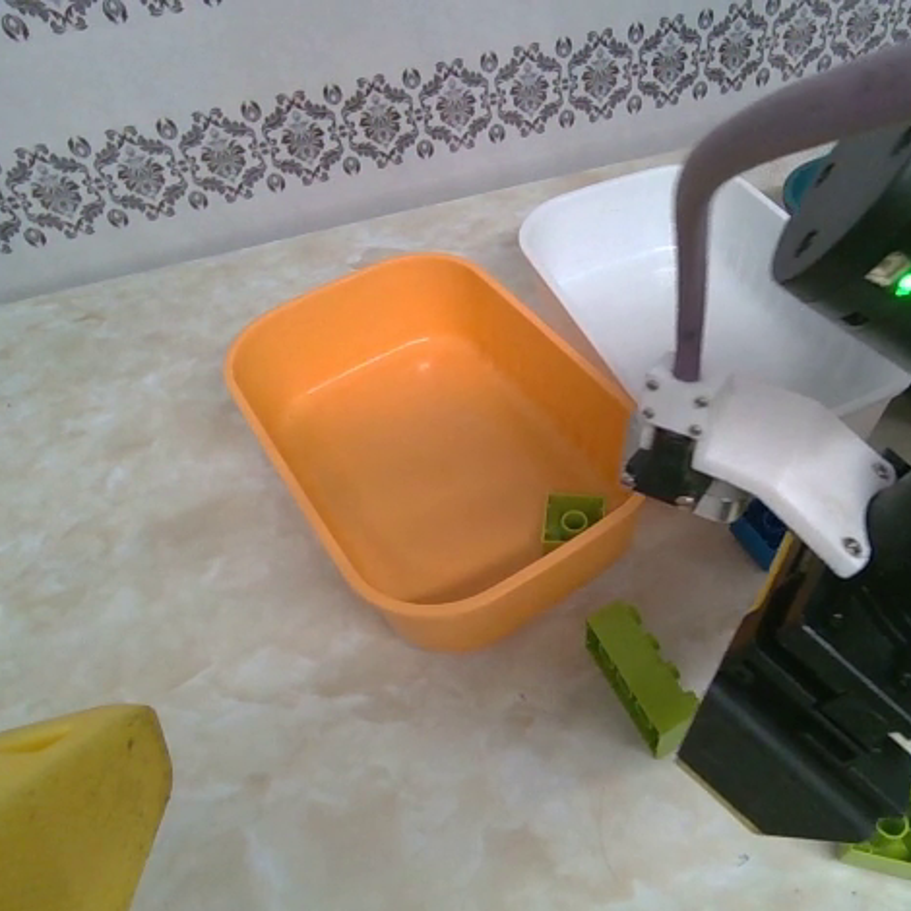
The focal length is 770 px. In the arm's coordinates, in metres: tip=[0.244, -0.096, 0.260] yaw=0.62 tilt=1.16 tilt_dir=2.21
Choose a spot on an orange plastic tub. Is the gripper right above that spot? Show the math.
Orange plastic tub: pixel (421, 415)
Where the gripper would land: below the picture
Offset right in the picture ≈ -0.086 m
Offset up in the picture ≈ 0.296 m
Picture right, in the arm's axes = (cos(yaw), sin(yaw)) = (cos(0.62), sin(0.62)) = (0.814, 0.581)
Picture up, in the arm's axes = (-sin(yaw), cos(yaw)) = (-0.581, 0.814)
Move = offset right × picture right + offset up × picture up = -0.086 × (0.814, 0.581) + 0.296 × (-0.581, 0.814) = (-0.242, 0.191) m
Goal = tip + move = (0.244, -0.096) + (-0.242, 0.191) = (0.002, 0.095) m
Length of the move = √((-0.242)² + 0.191²) = 0.308 m
Lined up (within 0.02 m)? 0.308 ≥ 0.02, so no
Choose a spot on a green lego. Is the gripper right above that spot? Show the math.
Green lego: pixel (661, 708)
Where the gripper would land: below the picture
Offset right in the picture ≈ 0.040 m
Offset up in the picture ≈ 0.098 m
Picture right, in the arm's axes = (cos(yaw), sin(yaw)) = (cos(0.62), sin(0.62)) = (0.814, 0.581)
Picture up, in the arm's axes = (-sin(yaw), cos(yaw)) = (-0.581, 0.814)
Move = offset right × picture right + offset up × picture up = 0.040 × (0.814, 0.581) + 0.098 × (-0.581, 0.814) = (-0.024, 0.103) m
Goal = tip + move = (0.244, -0.096) + (-0.024, 0.103) = (0.220, 0.007) m
Length of the move = √((-0.024)² + 0.103²) = 0.106 m
Lined up (within 0.02 m)? 0.106 ≥ 0.02, so no
